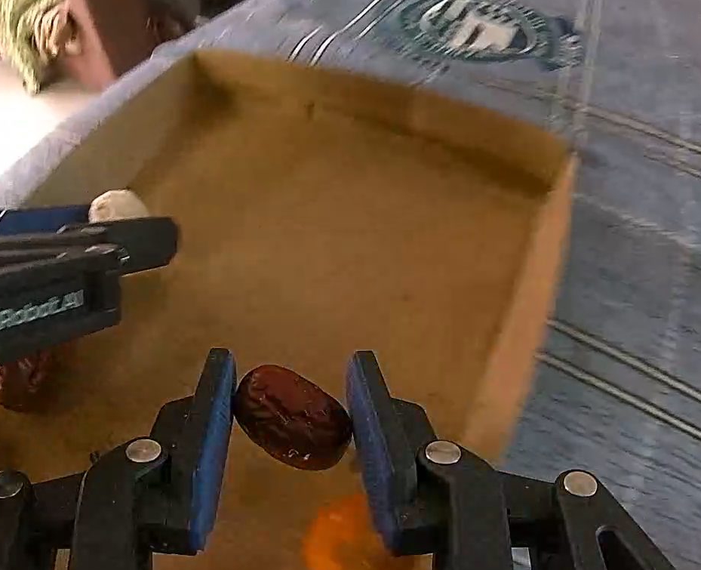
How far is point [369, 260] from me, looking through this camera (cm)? About 18.8 cm
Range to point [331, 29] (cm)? About 28.8 cm
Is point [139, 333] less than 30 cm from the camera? Yes
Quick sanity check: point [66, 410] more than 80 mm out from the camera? Yes
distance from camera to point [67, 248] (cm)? About 9.4 cm
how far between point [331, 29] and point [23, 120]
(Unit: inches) About 75.2 in
